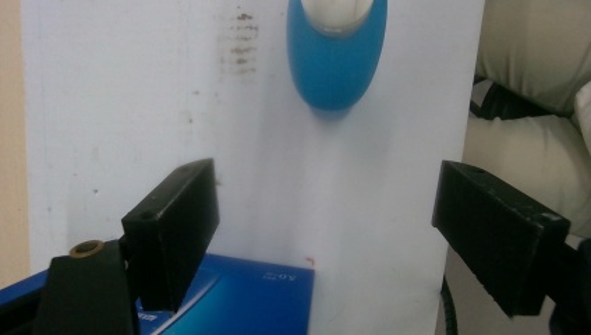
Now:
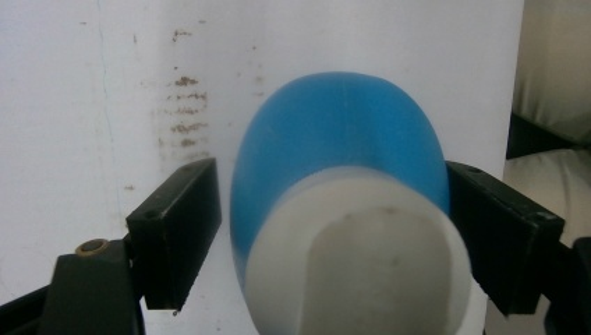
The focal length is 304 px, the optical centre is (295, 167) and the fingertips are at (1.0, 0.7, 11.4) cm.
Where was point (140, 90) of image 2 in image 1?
[211, 21]
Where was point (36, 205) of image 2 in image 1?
[129, 102]
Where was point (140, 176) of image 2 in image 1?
[204, 84]
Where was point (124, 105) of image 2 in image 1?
[200, 32]
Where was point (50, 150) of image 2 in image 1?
[144, 62]
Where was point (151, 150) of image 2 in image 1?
[214, 65]
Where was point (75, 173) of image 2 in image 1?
[159, 80]
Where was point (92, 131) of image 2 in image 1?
[175, 50]
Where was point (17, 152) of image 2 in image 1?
[121, 63]
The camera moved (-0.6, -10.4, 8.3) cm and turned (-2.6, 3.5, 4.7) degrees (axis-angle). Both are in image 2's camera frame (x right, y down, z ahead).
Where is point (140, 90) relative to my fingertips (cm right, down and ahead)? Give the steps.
Match in image 1: (211, 21)
Lens distortion: small
Without the rotation = (211, 21) rotated by (2.6, -3.5, -4.7) degrees = (176, 9)
Disparity in y = 9 − 90 = -81 px
Pixels from centre = 9 − 167 = -158 px
Depth = (focal length × move down − pixels from centre × move ahead) / disparity = (304 × (-10.4) − (-158) × 8.3) / (-81) = (-3161.6 − (-1311.4)) / (-81) = -1850.2 / (-81) = 22.8 cm
Right of the camera ≈ -11.8 cm
Down from the camera ≈ -5.9 cm
From the fingertips = (right, down, depth) − fingertips = (-11.8, -5.9, 22.8) − (1.0, 0.7, 11.4) = (-12.8, -6.6, 11.4) cm
Between the fingers? no
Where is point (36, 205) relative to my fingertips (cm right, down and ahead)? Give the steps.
Match in image 1: (129, 102)
Lens distortion: small
Without the rotation = (129, 102) rotated by (2.6, -3.5, -4.7) degrees = (97, 100)
Disparity in y = 100 − 205 = -105 px
Pixels from centre = 100 − 167 = -67 px
Depth = (focal length × move down − pixels from centre × move ahead) / disparity = (304 × (-10.4) − (-67) × 8.3) / (-105) = (-3161.6 − (-556.1)) / (-105) = -2605.5 / (-105) = 24.8 cm
Right of the camera ≈ -21.4 cm
Down from the camera ≈ 3.1 cm
From the fingertips = (right, down, depth) − fingertips = (-21.4, 3.1, 24.8) − (1.0, 0.7, 11.4) = (-22.4, 2.4, 13.4) cm
Between the fingers? no
